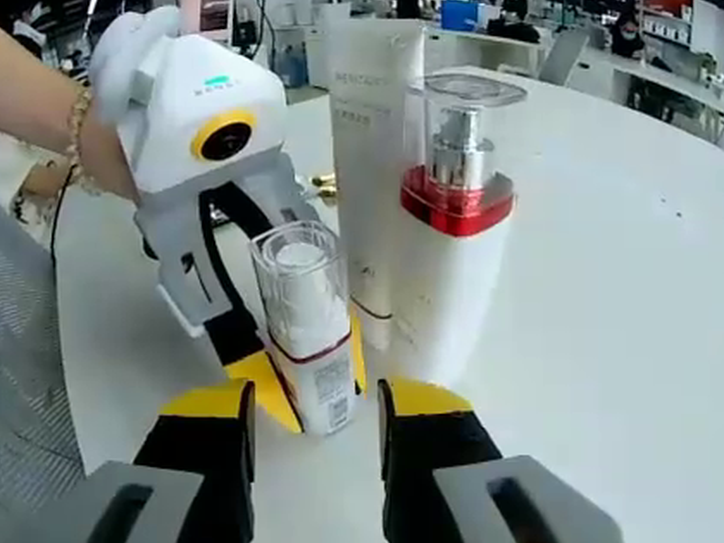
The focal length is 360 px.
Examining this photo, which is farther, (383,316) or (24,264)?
(24,264)

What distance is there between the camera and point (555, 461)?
0.538 ft

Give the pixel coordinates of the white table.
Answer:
(633, 307)

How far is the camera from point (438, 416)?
87mm

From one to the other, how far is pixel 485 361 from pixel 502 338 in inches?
0.94

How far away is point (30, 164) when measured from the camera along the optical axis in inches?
21.50

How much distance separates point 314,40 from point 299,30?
1.183 ft

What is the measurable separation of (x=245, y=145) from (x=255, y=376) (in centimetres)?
10.4

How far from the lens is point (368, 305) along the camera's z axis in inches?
8.36

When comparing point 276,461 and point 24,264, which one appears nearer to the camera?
point 276,461

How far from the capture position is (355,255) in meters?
0.197

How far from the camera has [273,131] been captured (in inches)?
5.81

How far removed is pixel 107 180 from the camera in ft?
0.542

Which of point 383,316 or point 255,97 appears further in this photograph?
point 383,316

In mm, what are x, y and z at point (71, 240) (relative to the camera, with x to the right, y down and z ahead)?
(-348, -26, 337)

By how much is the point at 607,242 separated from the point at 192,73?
1.216ft

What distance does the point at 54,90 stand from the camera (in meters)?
0.147

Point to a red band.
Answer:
(454,205)

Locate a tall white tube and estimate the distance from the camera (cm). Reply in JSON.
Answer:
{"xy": [369, 143], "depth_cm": 15.3}

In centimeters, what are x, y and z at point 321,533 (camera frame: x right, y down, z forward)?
(-1.5, 13.0, 14.5)
